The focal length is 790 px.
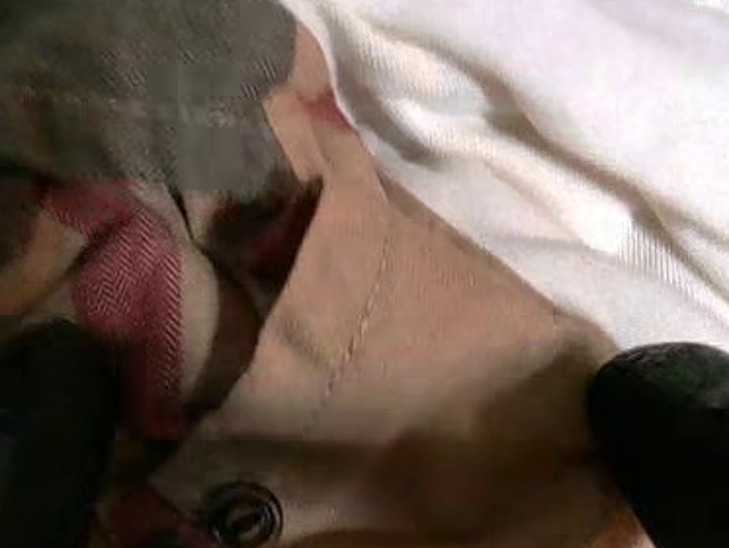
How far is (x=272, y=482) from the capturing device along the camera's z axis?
9.8cm

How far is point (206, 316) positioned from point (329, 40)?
42 millimetres

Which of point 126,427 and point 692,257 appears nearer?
point 126,427

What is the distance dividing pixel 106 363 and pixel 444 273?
0.139 feet

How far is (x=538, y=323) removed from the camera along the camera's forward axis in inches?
3.98

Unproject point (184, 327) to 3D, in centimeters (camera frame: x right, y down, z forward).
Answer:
(-2.1, 0.6, 9.3)

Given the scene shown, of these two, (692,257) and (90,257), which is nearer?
(90,257)

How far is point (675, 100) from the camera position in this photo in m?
0.119

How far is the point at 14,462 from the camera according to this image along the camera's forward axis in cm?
6.6

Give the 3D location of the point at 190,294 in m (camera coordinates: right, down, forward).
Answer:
(-0.021, 0.002, 0.093)

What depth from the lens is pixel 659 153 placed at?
0.117 meters

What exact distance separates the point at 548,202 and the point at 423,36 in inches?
1.17

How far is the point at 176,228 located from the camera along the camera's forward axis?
9.3 cm

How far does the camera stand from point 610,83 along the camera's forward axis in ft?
0.381

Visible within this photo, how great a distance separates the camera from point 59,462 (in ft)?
0.251

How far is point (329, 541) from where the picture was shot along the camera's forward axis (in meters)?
0.100

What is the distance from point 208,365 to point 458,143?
49 mm

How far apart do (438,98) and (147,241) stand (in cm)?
4.7

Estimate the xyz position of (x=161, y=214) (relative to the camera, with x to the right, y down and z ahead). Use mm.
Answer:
(-24, -7, 93)

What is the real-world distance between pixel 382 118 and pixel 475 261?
2.6 centimetres
